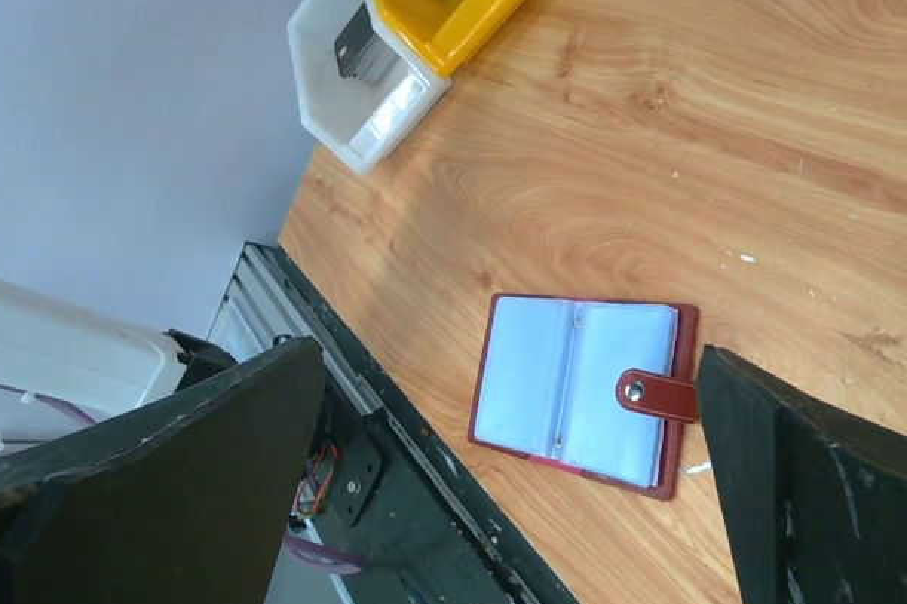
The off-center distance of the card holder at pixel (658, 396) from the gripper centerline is 0.07 m right.
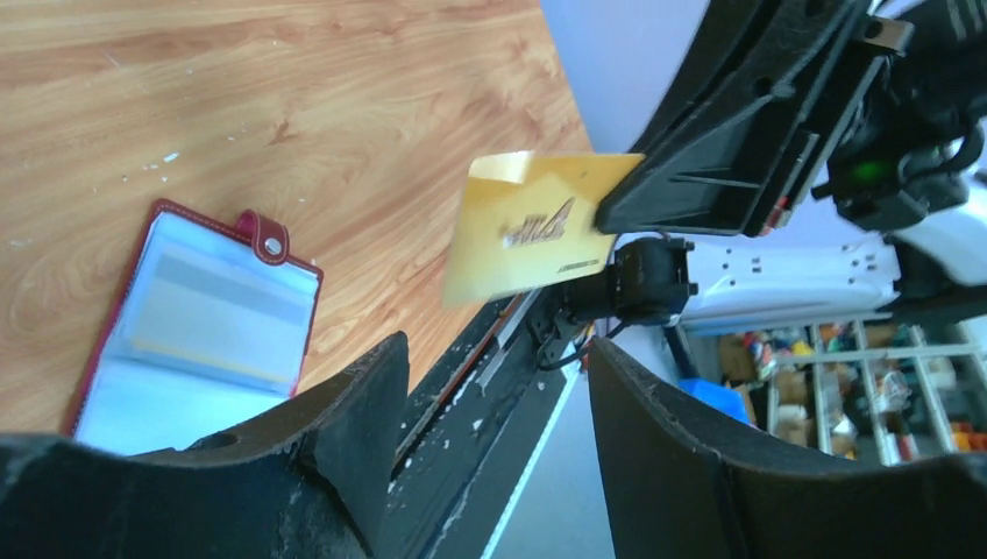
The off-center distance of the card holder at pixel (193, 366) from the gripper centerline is 0.16 m left.
